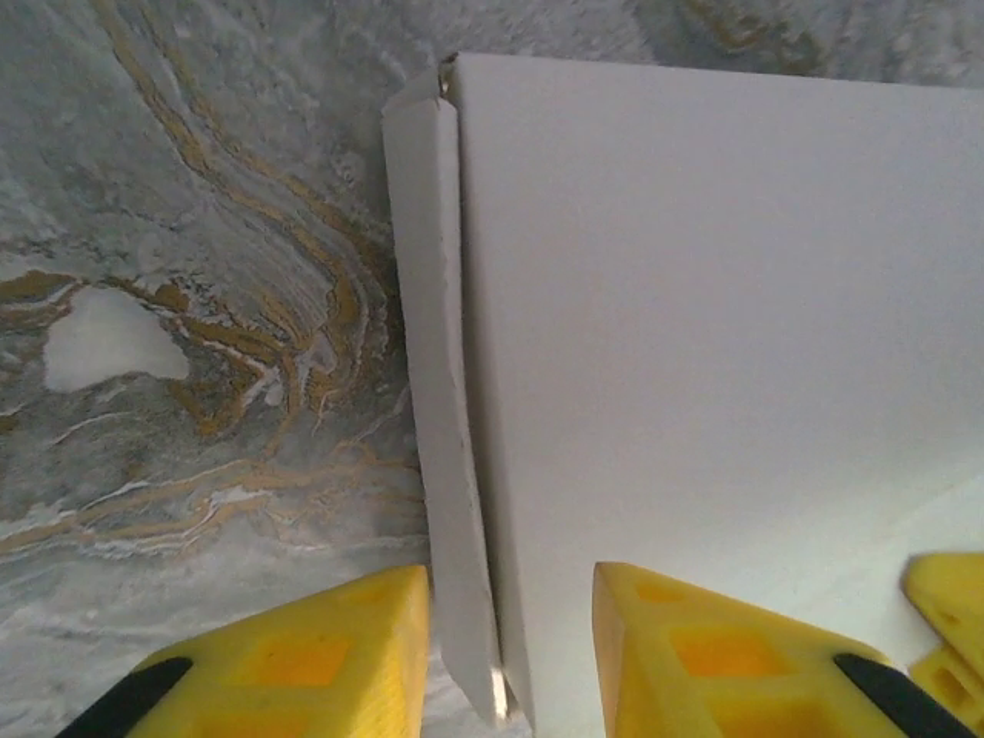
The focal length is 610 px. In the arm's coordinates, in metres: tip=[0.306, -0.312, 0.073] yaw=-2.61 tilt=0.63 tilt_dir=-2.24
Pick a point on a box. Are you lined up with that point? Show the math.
Box: at (692, 288)
Spot straight below the gripper: (373, 479)
Offset right in the image: about 0.061 m
Offset up in the image: about 0.042 m
Image right, in the arm's axes = (cos(yaw), sin(yaw)) = (cos(-2.61), sin(-2.61)) = (-0.862, -0.507)
Image up, in the arm's axes = (-sin(yaw), cos(yaw)) = (0.507, -0.862)
Move = offset right * image right + offset up * image up = 0.061 * (-0.862, -0.507) + 0.042 * (0.507, -0.862) = (-0.031, -0.067) m
New position = tip + move = (0.306, -0.312) + (-0.031, -0.067) = (0.275, -0.379) m
Length of the move = sqrt((-0.031)^2 + (-0.067)^2) = 0.074 m
Lined up (within 0.02 m)? 0.074 >= 0.02, so no
